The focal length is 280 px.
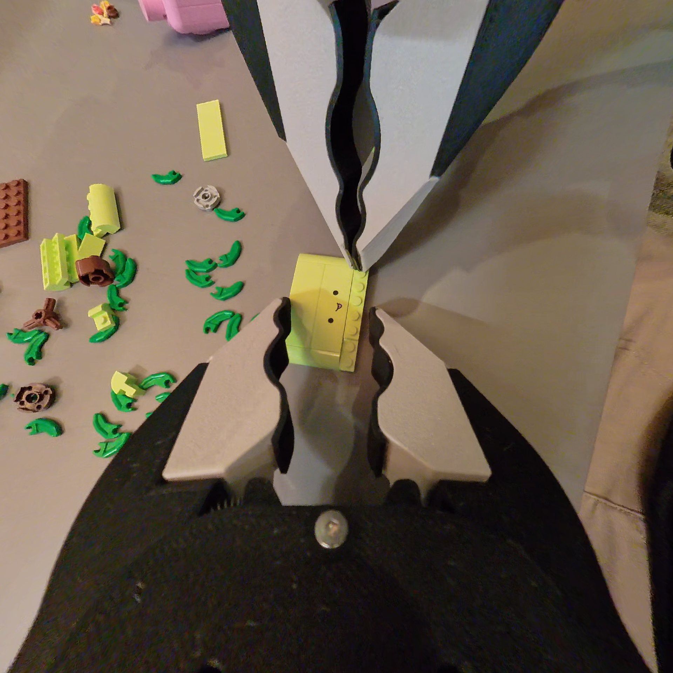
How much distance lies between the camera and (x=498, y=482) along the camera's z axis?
2.43 inches

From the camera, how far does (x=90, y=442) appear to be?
5.88 inches

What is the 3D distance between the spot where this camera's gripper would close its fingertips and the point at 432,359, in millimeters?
68

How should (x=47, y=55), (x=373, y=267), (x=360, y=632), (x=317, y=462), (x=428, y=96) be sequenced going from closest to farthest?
(x=360, y=632) → (x=428, y=96) → (x=317, y=462) → (x=373, y=267) → (x=47, y=55)

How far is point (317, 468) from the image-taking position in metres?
0.139

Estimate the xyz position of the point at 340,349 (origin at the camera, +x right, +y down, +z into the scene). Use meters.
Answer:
(0.002, 0.007, 0.145)

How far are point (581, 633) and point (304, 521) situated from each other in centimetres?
4.3

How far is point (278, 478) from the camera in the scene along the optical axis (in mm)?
139

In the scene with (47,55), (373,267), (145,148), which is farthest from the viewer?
(47,55)

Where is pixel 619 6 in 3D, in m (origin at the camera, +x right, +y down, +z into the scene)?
(0.199, -0.232, 0.198)

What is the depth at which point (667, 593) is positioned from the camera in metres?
0.135

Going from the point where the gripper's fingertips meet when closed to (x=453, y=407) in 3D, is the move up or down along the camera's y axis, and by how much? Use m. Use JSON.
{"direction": "down", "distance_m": 0.034}

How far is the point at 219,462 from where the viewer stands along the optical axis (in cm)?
6.5

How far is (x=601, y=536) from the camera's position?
156mm

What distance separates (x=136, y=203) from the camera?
0.608 ft

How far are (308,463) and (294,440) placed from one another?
0.013 metres

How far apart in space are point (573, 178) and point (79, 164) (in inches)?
12.69

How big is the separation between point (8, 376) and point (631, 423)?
0.366m

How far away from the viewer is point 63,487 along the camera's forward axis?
5.69 inches

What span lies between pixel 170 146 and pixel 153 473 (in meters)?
0.221

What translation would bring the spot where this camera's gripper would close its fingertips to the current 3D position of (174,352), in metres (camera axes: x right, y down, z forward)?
(-0.091, 0.023, 0.006)

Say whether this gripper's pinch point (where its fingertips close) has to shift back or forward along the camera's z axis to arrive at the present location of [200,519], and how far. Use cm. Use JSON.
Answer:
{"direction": "back", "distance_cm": 10.1}

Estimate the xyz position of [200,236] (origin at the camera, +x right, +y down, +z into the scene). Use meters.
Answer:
(-0.085, -0.062, 0.176)

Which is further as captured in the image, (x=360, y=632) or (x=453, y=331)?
(x=453, y=331)

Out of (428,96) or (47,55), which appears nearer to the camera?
(428,96)

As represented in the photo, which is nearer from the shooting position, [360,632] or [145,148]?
[360,632]

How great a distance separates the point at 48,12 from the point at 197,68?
0.521 ft
